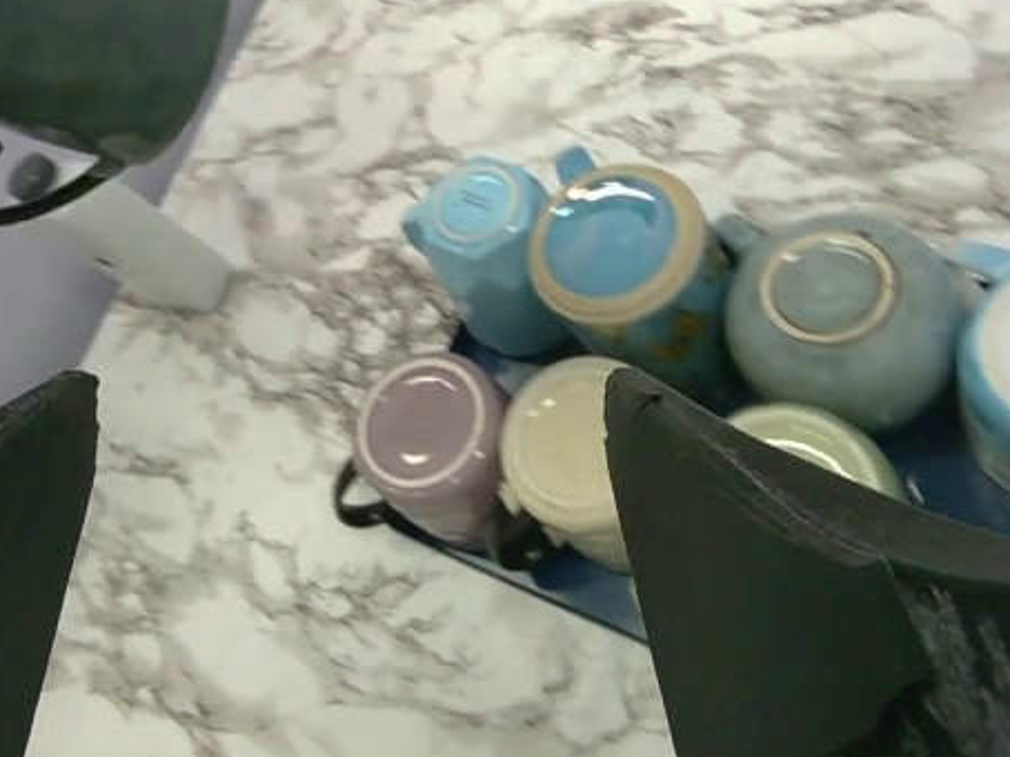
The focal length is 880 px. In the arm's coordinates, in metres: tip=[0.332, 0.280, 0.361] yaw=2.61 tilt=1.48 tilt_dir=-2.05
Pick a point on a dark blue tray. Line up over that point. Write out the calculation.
Dark blue tray: at (928, 453)
Going straight down, the gripper lands at: (754, 686)
Offset right in the image ~ 0.101 m
Offset up in the image ~ 0.089 m
Image right, in the arm's axes = (cos(yaw), sin(yaw)) = (cos(2.61), sin(2.61)) = (-0.862, 0.507)
Image up, in the arm's axes = (-sin(yaw), cos(yaw)) = (-0.507, -0.862)
Move = offset right * image right + offset up * image up = 0.101 * (-0.862, 0.507) + 0.089 * (-0.507, -0.862) = (-0.132, -0.026) m
Goal = tip + move = (0.332, 0.280) + (-0.132, -0.026) = (0.200, 0.254) m
Distance to move = sqrt((-0.132)**2 + (-0.026)**2) = 0.135 m
Lined up to begin with (within 0.02 m)? 0.135 >= 0.02, so no
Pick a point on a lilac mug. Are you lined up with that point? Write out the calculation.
Lilac mug: at (430, 417)
Going straight down, the gripper lands at: (754, 686)
Offset right in the image ~ -0.113 m
Offset up in the image ~ 0.125 m
Image right, in the arm's axes = (cos(yaw), sin(yaw)) = (cos(2.61), sin(2.61)) = (-0.862, 0.507)
Image up, in the arm's axes = (-sin(yaw), cos(yaw)) = (-0.507, -0.862)
Move = offset right * image right + offset up * image up = -0.113 * (-0.862, 0.507) + 0.125 * (-0.507, -0.862) = (0.034, -0.165) m
Goal = tip + move = (0.332, 0.280) + (0.034, -0.165) = (0.366, 0.115) m
Distance to move = sqrt(0.034**2 + (-0.165)**2) = 0.168 m
Lined up (within 0.02 m)? 0.168 >= 0.02, so no
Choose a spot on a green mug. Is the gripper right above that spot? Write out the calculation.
Green mug: at (63, 23)
Going straight down, the gripper lands at: (754, 686)
Offset right in the image ~ -0.099 m
Offset up in the image ~ 0.146 m
Image right, in the arm's axes = (cos(yaw), sin(yaw)) = (cos(2.61), sin(2.61)) = (-0.862, 0.507)
Image up, in the arm's axes = (-sin(yaw), cos(yaw)) = (-0.507, -0.862)
Move = offset right * image right + offset up * image up = -0.099 * (-0.862, 0.507) + 0.146 * (-0.507, -0.862) = (0.011, -0.176) m
Goal = tip + move = (0.332, 0.280) + (0.011, -0.176) = (0.343, 0.104) m
Distance to move = sqrt(0.011**2 + (-0.176)**2) = 0.176 m
Lined up (within 0.02 m)? 0.176 >= 0.02, so no
